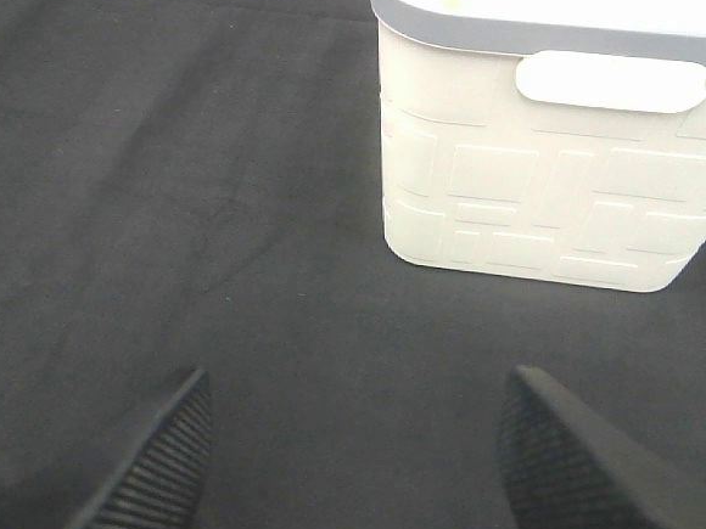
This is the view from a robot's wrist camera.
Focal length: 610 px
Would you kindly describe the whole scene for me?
A dark, slightly creased cloth covers the surface throughout the view. In the upper right sits a cream-white plastic container with a grey rim, a rounded white tab on its side and a brick-like raised pattern. Two dark, ridged gripper fingers reach in, out of focus, from the bottom of the picture.
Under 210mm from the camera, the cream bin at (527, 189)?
no
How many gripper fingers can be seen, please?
Two gripper fingers.
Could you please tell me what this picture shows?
It shows a pale plastic container with a grey rim on a dark cloth surface, with a gripper's two ridged fingers at the bottom edge.
